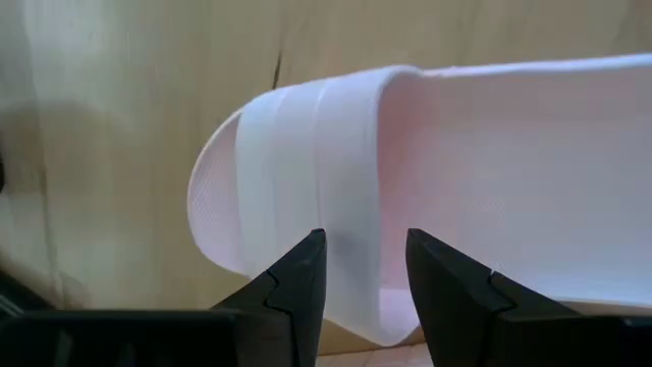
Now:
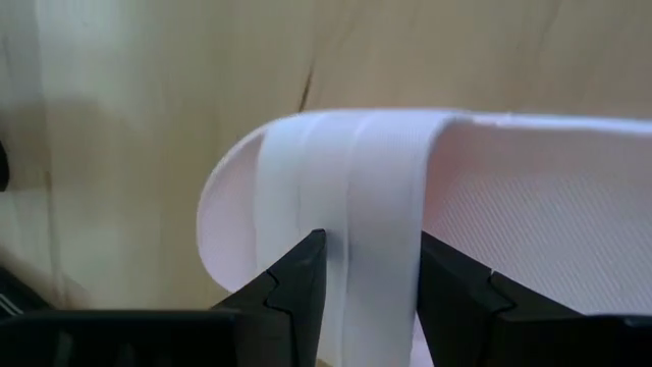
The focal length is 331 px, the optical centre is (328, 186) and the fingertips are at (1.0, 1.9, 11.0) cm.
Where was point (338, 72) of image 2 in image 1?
[304, 51]
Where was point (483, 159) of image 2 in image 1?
[431, 111]
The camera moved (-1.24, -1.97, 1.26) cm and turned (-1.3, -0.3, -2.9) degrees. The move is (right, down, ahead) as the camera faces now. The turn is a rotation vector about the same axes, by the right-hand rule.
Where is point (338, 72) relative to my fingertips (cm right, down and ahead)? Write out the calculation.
In image 1: (304, 51)
Lens distortion: small
With the camera's turn undone = (304, 51) rotated by (1.3, 0.3, 2.9) degrees = (313, 41)
Disparity in y = 41 - 72 = -31 px
Pixels from centre = 41 - 186 = -145 px
Depth = (focal length · move down - pixels from centre · move ahead) / disparity = (331 · (-1.97) - (-145) · 1.26) / (-31) = (-652.07 - (-182.7)) / (-31) = -469.37 / (-31) = 15.1 cm
Right of the camera = (x - centre x) · depth / focal length = (338 - 328) · 15.1 / 331 = 0.5 cm
Down from the camera = (y - centre y) · depth / focal length = (72 - 186) · 15.1 / 331 = -5.2 cm
Offset = (right, down, depth) - fingertips = (0.5, -5.2, 15.1) - (1.0, 1.9, 11.0) = (-0.5, -7.1, 4.1) cm
Is that point where the fingertips would close? no
